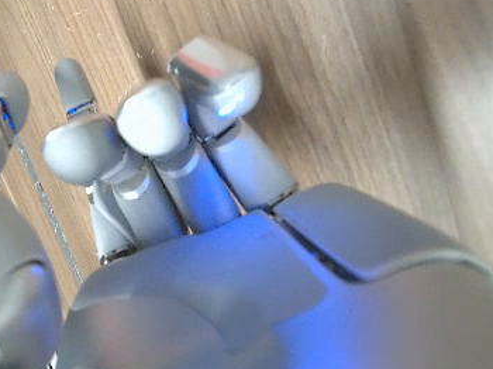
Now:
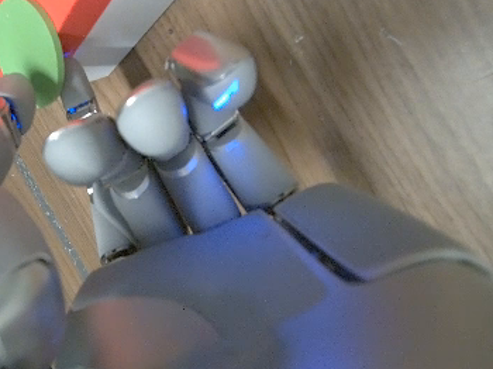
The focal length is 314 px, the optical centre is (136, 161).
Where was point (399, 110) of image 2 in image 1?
[261, 4]
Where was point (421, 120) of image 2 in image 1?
[276, 14]
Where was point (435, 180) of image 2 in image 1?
[283, 73]
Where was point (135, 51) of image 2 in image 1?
out of view
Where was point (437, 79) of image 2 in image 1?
out of view
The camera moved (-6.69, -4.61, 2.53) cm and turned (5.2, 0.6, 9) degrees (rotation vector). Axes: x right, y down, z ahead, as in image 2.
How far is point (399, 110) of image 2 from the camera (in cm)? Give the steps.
Match in image 1: (261, 4)
Lens distortion: small, but non-square pixels can throw off triangulation
Estimated depth ≈ 14.1 cm
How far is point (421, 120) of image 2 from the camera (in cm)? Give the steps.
Match in image 1: (276, 14)
Lens distortion: small, but non-square pixels can throw off triangulation
Estimated depth ≈ 13.7 cm
